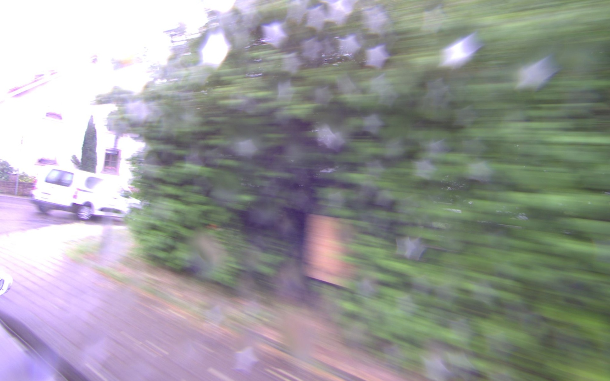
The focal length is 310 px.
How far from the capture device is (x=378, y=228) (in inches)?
120

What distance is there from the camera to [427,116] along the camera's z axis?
2.62 meters

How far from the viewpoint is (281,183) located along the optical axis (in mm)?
3850

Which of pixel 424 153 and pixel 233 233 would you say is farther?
pixel 233 233

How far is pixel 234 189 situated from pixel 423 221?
7.10 ft

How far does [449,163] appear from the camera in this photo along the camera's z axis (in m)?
2.27

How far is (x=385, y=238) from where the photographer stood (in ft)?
9.85

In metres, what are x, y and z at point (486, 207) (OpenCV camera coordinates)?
(1.31, 0.06, 2.28)

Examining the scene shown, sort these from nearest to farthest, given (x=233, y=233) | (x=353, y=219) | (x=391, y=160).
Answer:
1. (x=391, y=160)
2. (x=353, y=219)
3. (x=233, y=233)

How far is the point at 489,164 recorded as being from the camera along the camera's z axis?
2.24 m

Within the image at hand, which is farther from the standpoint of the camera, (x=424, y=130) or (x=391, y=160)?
(x=391, y=160)

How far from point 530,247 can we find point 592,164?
0.64 m

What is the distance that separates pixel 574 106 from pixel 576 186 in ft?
1.69

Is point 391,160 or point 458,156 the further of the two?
point 391,160

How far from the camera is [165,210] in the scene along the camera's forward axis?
3.80 metres

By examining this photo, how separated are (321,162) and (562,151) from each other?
2047mm

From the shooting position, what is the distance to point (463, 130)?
2.67 metres

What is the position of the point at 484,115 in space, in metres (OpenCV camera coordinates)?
(1.46, -0.65, 2.56)

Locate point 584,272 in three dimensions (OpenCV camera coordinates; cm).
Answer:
(186, 47, 210)

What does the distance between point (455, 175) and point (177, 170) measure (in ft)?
10.1

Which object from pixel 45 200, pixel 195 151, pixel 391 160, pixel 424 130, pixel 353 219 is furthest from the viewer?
pixel 45 200

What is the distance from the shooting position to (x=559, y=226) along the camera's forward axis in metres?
2.24

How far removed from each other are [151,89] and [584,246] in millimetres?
4396
